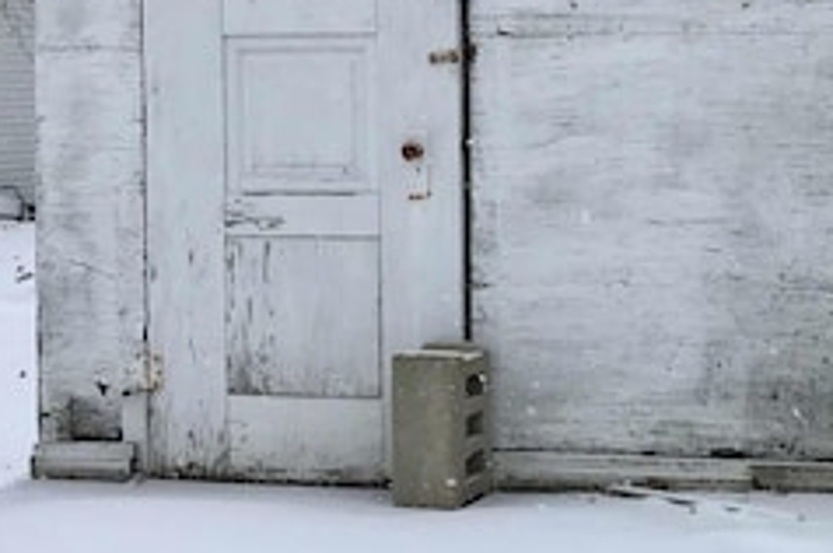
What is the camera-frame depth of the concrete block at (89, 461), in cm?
586.7
